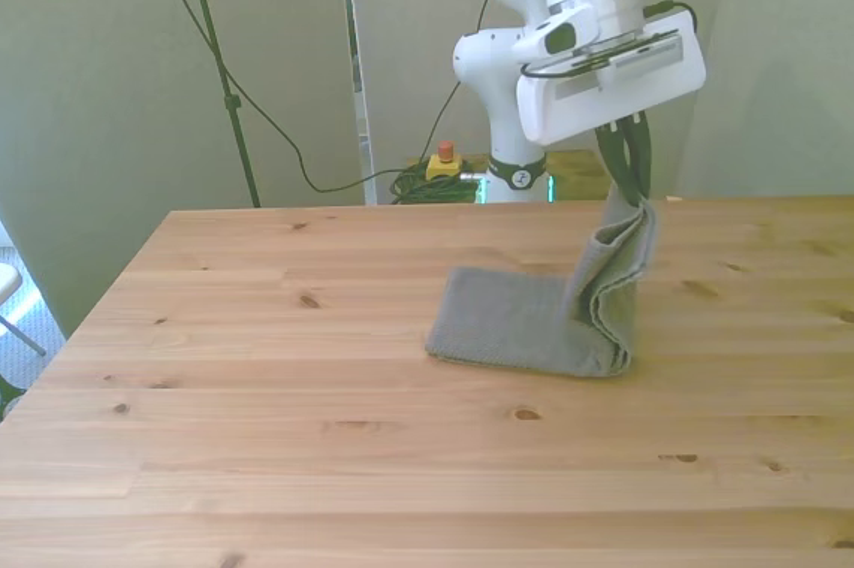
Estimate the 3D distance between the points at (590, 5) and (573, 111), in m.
0.098
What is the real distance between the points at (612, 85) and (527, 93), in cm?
8.8
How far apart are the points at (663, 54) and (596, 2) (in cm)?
10.5
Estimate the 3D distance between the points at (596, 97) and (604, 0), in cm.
9.0
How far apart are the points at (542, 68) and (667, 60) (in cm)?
14.2
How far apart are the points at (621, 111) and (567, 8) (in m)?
0.117
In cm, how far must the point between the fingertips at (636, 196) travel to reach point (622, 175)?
3.5
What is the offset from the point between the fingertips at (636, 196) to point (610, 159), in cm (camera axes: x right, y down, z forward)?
-3.3, -3.9, -1.6
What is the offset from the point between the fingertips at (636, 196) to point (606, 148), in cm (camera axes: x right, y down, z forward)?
-3.9, -4.9, -2.0
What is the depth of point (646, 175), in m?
0.632
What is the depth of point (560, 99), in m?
0.580
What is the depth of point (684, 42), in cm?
60.0
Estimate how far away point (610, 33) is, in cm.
55.3
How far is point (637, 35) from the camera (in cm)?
58.6
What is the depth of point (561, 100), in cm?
58.1
